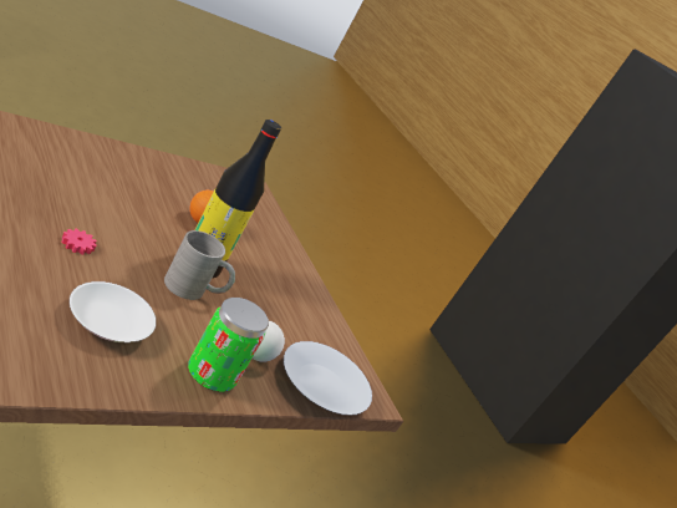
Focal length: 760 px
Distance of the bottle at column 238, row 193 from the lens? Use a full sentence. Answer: Measured from the camera, the bottle at column 238, row 193 is 1.26 m away.
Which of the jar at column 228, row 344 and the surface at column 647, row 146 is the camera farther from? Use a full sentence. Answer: Between the jar at column 228, row 344 and the surface at column 647, row 146, the more distant from the lens is the surface at column 647, row 146.
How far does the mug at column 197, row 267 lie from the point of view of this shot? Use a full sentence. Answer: Measured from the camera, the mug at column 197, row 267 is 1.23 m away.
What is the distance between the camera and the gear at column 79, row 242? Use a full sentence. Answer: From where the picture was taken, the gear at column 79, row 242 is about 1.22 m away.
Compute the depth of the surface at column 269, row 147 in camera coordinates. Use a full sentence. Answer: The range from the camera to the surface at column 269, row 147 is 1.25 m.
